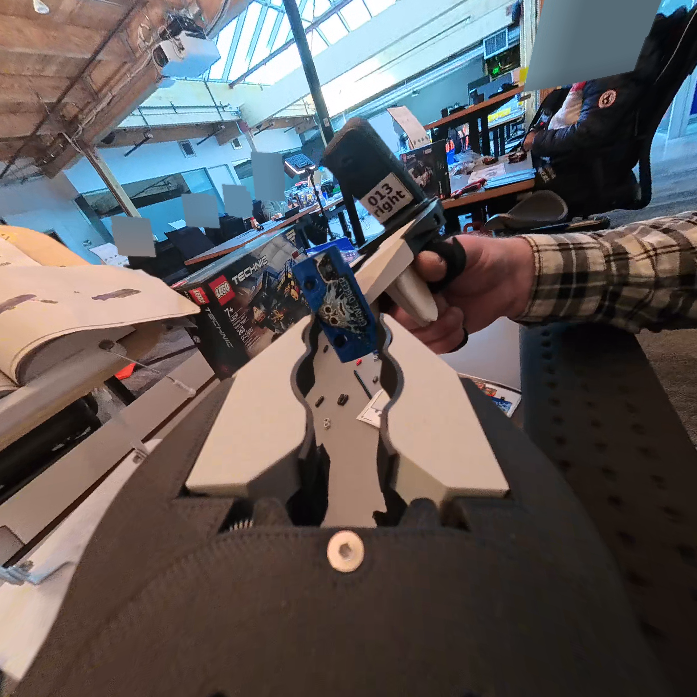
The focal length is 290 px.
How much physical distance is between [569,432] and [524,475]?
213mm

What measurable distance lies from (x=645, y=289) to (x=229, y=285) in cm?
41.9

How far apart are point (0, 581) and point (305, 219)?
9.992ft

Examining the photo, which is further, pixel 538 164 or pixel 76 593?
pixel 538 164

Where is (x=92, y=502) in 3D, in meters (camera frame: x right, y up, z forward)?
(-0.321, -0.192, 0.366)

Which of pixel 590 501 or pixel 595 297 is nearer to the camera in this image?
pixel 590 501

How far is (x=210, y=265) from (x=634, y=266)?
467mm

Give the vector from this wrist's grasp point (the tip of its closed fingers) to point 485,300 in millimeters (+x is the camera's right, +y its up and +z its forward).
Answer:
(117, 26, 100)

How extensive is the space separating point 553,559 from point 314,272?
4.86 inches

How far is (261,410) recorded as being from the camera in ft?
0.27

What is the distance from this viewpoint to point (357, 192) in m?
0.26

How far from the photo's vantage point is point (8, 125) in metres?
4.40

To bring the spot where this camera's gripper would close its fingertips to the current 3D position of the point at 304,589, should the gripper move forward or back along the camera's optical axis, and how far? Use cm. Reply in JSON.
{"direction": "back", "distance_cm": 10.7}

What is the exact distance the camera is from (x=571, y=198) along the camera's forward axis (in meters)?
1.51

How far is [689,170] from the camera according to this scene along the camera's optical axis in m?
2.50

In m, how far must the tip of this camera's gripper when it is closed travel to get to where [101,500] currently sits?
0.42

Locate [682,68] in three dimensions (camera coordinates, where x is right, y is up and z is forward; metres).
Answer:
(1.240, 1.040, 1.085)

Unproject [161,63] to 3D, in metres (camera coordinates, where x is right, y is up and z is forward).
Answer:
(-2.166, 3.307, 3.391)

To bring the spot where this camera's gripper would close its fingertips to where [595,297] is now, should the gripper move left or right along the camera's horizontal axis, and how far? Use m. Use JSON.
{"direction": "right", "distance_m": 0.212}

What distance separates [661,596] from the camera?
0.473 ft

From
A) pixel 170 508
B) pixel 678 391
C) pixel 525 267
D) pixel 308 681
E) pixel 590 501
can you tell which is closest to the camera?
pixel 308 681

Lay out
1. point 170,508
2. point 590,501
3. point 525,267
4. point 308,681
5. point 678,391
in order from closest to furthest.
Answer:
point 308,681 < point 170,508 < point 590,501 < point 525,267 < point 678,391

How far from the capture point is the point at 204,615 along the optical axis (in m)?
0.04

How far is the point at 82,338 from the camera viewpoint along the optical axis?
0.890 feet

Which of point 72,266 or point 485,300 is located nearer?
point 485,300

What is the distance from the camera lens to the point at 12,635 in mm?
255

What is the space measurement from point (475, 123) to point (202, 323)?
2747 mm
